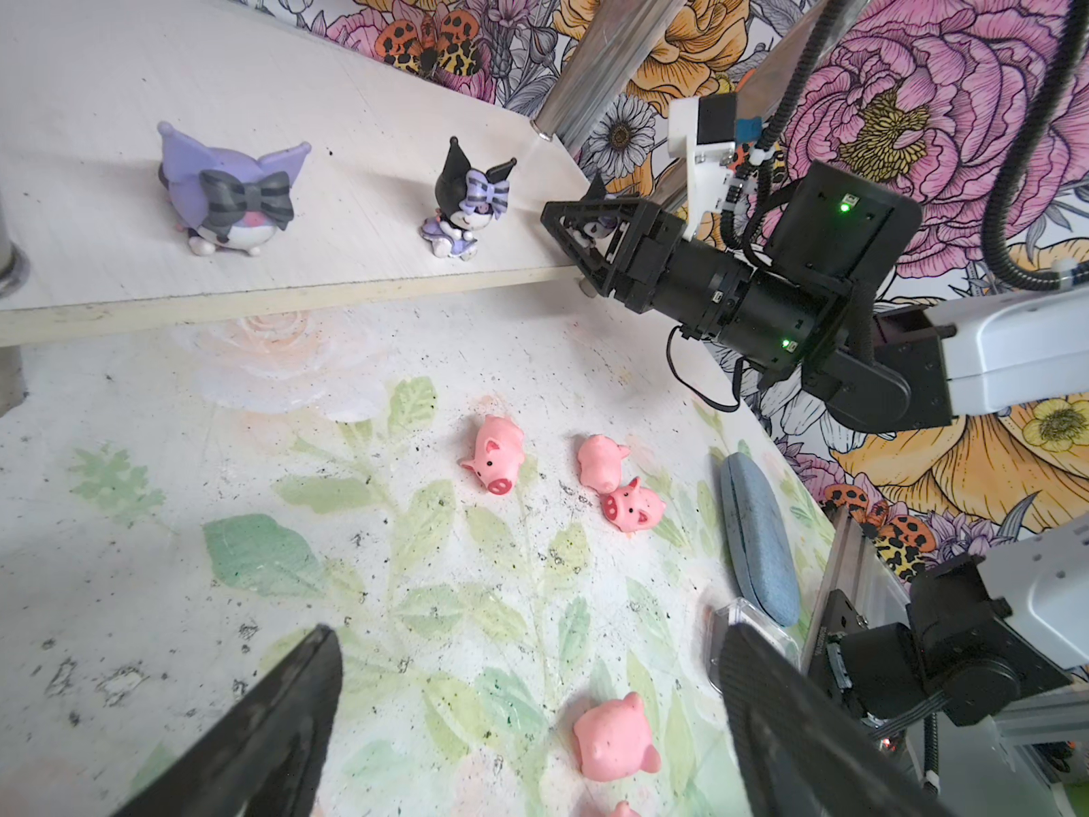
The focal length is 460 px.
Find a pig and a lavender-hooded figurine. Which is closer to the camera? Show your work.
Pig: pixel (612, 730), depth ≈ 22.9 cm
Lavender-hooded figurine: pixel (226, 188), depth ≈ 15.6 cm
Depths: 15.6 < 22.9
Answer: lavender-hooded figurine
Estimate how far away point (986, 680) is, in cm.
32.7
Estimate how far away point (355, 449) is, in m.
0.252
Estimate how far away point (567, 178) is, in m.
0.490
